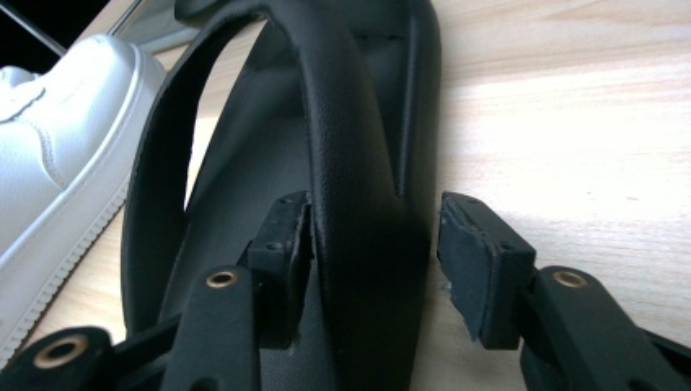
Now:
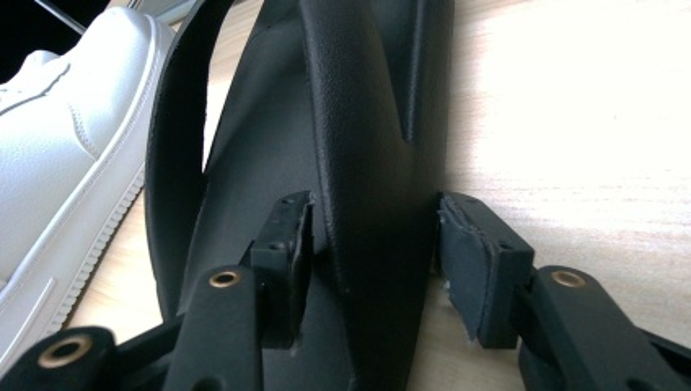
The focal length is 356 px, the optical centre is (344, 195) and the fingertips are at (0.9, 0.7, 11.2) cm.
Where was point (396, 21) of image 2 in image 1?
[387, 77]
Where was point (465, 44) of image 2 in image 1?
[450, 108]
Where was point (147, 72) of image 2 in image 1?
[127, 102]
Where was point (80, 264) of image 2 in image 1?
[31, 303]
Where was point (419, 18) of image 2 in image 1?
[410, 77]
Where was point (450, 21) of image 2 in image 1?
[438, 83]
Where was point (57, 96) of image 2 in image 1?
[28, 122]
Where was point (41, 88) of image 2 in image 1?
[10, 113]
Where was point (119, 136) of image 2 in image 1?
[91, 165]
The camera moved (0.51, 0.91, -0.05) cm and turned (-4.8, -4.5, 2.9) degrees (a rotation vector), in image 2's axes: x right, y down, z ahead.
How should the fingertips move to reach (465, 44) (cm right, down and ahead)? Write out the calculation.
Same point in image 1: (450, 108)
Lens distortion: small
Corrected for the turn = (450, 108) rotated by (4.8, 4.5, -2.9) degrees = (479, 66)
Parallax in y = 66 − 44 = 22 px
Pixels from centre = 66 − 195 = -129 px
Depth = (focal length × move down − pixels from centre × move ahead) ÷ parallax = (356 × 0.91 − (-129) × (-0.05)) ÷ 22 = (323.96 − 6.45) ÷ 22 = 317.51 ÷ 22 = 14.4 cm
Right of the camera = (x − centre x) × depth ÷ focal length = (465 − 344) × 14.4 ÷ 356 = 4.9 cm
Down from the camera = (y − centre y) × depth ÷ focal length = (44 − 195) × 14.4 ÷ 356 = -6.1 cm
From the fingertips = (right, down, depth) − fingertips = (4.9, -6.1, 14.4) − (0.9, 0.7, 11.2) = (4.0, -6.8, 3.2) cm
If I closed now, would that point be between the fingertips? no
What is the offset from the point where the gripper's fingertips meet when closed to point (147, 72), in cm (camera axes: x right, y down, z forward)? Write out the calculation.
Same point in image 1: (127, 102)
Lens distortion: small
Corrected for the turn = (127, 102) rotated by (4.8, 4.5, -2.9) degrees = (154, 85)
Parallax in y = 85 − 72 = 13 px
Pixels from centre = 85 − 195 = -110 px
Depth = (focal length × move down − pixels from centre × move ahead) ÷ parallax = (356 × 0.91 − (-110) × (-0.05)) ÷ 13 = (323.96 − 5.5) ÷ 13 = 318.46 ÷ 13 = 24.5 cm
Right of the camera = (x − centre x) × depth ÷ focal length = (147 − 344) × 24.5 ÷ 356 = -13.6 cm
Down from the camera = (y − centre y) × depth ÷ focal length = (72 − 195) × 24.5 ÷ 356 = -8.5 cm
From the fingertips = (right, down, depth) − fingertips = (-13.6, -8.5, 24.5) − (0.9, 0.7, 11.2) = (-14.5, -9.2, 13.3) cm
If I closed now, would that point be between the fingertips? no
